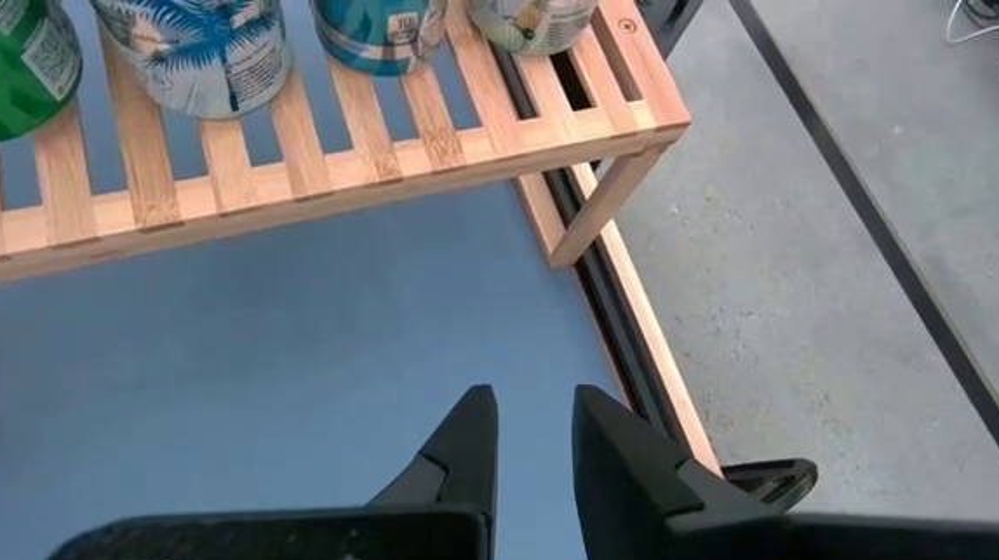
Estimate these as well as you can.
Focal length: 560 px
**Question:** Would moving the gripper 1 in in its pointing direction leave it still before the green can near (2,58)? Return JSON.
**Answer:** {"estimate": true}

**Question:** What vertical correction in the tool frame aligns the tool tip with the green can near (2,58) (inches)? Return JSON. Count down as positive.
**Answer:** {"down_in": -3}

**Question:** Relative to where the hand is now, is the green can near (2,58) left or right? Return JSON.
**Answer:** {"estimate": "left"}

